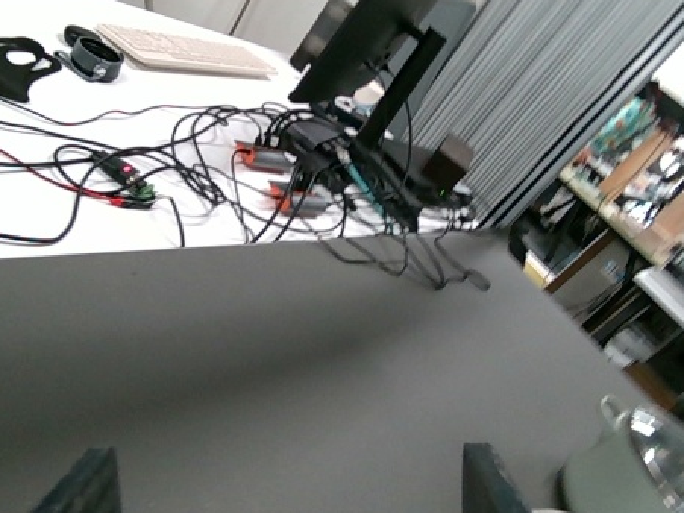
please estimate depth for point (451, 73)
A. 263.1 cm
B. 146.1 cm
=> A
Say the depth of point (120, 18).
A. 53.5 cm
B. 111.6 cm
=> B
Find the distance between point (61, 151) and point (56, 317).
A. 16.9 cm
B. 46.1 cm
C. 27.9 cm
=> C
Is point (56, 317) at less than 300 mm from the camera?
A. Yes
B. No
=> B
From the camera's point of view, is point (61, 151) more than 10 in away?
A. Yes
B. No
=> A
